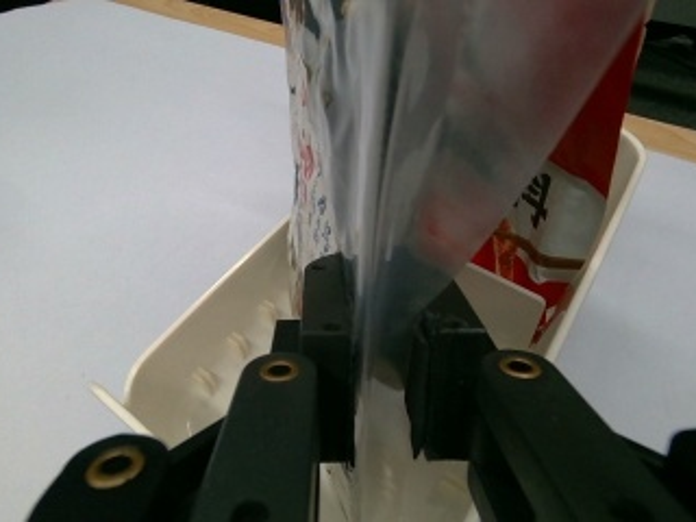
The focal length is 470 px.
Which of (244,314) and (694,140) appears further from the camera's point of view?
(694,140)

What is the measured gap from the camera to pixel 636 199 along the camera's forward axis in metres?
0.34

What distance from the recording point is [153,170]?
1.183 feet

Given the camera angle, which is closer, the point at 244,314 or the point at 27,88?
the point at 244,314

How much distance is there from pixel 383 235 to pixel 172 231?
0.909ft

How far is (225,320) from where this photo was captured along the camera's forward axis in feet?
0.77

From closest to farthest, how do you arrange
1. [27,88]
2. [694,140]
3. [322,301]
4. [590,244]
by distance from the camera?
[322,301] < [590,244] < [694,140] < [27,88]

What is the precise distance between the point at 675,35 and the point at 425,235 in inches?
86.20

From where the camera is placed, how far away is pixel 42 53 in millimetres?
481

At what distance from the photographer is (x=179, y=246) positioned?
0.31 m

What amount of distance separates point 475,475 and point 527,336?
156mm

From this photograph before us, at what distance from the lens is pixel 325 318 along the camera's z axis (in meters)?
0.08

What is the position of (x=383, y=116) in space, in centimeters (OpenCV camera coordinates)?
(0.5, -1.9, 6.4)

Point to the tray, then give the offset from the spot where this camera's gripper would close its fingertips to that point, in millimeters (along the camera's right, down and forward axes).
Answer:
(201, 351), offset (-76, 37, 113)

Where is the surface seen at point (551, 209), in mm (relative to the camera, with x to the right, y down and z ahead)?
(77, -19, 182)

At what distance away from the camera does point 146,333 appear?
0.882 feet

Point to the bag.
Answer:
(460, 131)

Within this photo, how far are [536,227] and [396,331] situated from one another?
0.13 m

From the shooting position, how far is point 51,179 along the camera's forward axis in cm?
35.6
